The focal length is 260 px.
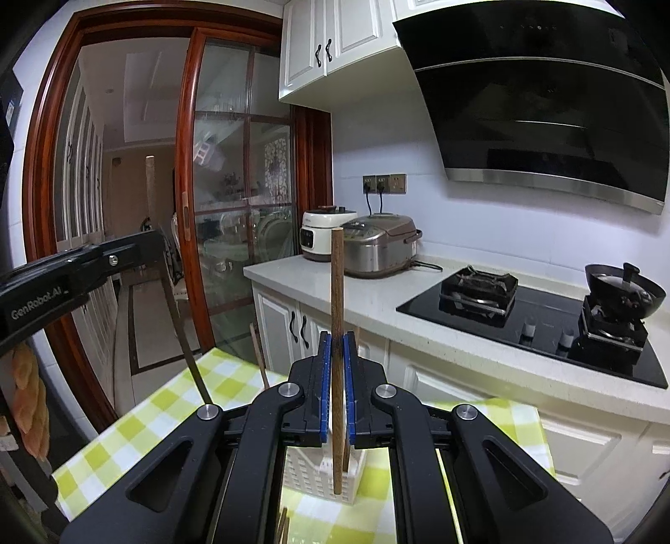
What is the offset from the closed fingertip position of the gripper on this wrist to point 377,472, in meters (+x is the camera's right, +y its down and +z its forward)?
(0.060, 0.262, 0.181)

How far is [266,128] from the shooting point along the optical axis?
1.220 meters

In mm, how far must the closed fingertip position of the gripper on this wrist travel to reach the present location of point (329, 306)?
611

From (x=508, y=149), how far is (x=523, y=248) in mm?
382

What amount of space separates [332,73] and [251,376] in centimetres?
109.8

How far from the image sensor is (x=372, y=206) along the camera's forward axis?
1.283 m

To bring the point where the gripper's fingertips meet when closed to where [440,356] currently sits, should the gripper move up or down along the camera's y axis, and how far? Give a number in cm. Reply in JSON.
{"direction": "down", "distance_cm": 13.3}

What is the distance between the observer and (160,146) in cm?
363.0

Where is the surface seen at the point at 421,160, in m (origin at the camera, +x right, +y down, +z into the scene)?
(0.376, -0.515, 1.023)

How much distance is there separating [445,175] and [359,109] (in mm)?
609

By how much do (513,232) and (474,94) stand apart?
526mm

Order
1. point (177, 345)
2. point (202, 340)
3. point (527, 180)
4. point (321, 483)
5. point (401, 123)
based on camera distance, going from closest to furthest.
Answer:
1. point (321, 483)
2. point (527, 180)
3. point (401, 123)
4. point (202, 340)
5. point (177, 345)

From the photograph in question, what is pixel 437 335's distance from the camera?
0.526m

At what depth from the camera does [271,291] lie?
1.034 m

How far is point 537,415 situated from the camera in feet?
1.130

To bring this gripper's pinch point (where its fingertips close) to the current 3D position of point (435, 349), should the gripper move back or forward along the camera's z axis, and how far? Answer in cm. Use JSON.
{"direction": "forward", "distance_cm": 38.0}

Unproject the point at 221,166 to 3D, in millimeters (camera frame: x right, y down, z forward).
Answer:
(-568, -546, 1104)

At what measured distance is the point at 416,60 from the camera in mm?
590

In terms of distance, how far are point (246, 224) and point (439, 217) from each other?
3.121 feet

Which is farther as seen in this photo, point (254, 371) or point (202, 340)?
point (202, 340)

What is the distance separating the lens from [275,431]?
0.061 metres

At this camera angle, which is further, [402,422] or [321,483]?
[321,483]

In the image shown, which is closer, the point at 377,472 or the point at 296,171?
the point at 377,472

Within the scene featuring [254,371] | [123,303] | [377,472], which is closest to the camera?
[377,472]

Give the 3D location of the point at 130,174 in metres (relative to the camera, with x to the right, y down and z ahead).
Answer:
(-3.835, -1.903, 3.378)

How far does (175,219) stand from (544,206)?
343.2cm

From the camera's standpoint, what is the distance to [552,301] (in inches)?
24.25
